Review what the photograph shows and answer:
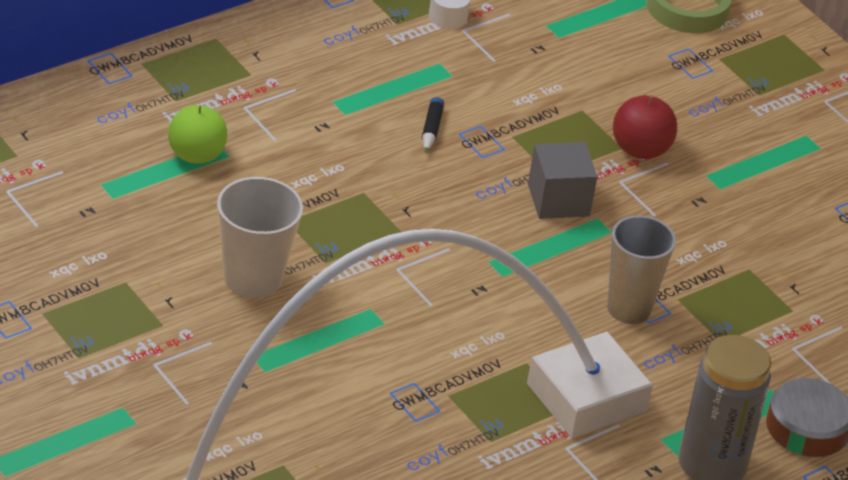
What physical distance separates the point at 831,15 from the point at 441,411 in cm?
88.9

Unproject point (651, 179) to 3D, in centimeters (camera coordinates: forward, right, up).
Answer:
(346.4, 24.7, 6.6)

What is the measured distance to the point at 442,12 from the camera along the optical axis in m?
3.609

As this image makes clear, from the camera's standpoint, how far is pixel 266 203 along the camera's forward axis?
10.687 ft

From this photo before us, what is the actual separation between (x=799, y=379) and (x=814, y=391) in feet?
0.069

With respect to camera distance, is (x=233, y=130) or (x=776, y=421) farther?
(x=233, y=130)

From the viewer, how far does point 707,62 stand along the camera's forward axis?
3.628 metres

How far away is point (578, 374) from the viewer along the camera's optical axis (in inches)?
124.58

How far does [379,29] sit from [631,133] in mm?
341

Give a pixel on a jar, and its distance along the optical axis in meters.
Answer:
[725, 409], 3.049 meters

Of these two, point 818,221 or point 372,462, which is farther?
point 818,221

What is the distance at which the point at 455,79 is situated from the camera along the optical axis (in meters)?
3.555

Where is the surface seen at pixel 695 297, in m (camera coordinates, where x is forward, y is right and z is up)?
(3.329, 0.284, -0.060)

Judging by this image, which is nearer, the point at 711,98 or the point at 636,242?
the point at 636,242

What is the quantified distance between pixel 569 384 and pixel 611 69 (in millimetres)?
563

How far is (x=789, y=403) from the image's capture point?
10.416 feet

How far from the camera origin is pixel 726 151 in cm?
351.3

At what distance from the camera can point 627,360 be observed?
3.187 metres

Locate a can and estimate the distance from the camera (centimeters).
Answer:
[808, 417], 316.3 centimeters
